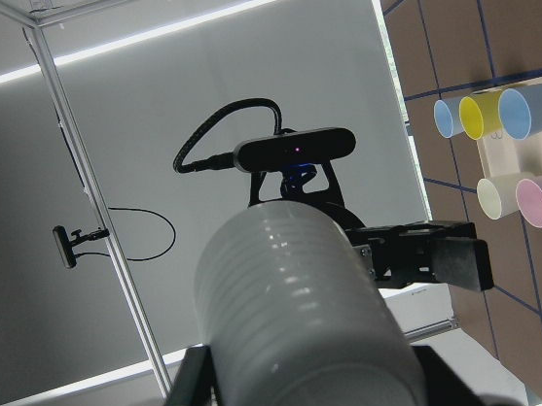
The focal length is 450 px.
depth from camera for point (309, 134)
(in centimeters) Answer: About 33.1 centimeters.
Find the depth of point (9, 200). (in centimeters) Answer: Depth: 230.5 centimeters.
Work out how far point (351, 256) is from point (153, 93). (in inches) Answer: Straight line: 91.1 inches.
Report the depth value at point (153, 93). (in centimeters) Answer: About 231.2 centimeters from the camera.
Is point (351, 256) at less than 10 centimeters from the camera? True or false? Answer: false
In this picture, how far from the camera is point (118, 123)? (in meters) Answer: 2.336 meters or so.
